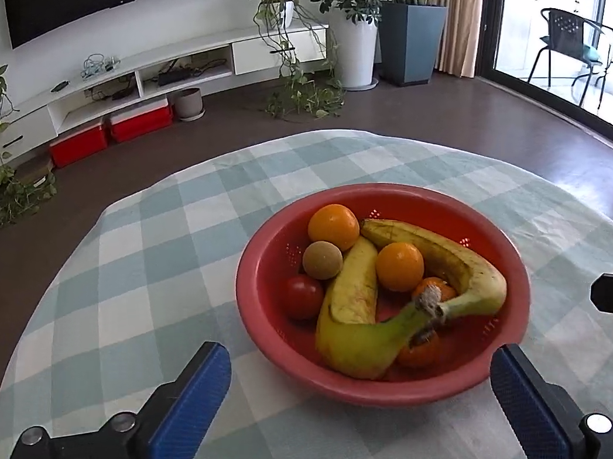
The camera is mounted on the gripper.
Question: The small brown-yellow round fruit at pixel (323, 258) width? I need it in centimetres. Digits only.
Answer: 2.7

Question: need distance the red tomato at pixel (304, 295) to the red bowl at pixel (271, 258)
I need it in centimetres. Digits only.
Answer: 3.6

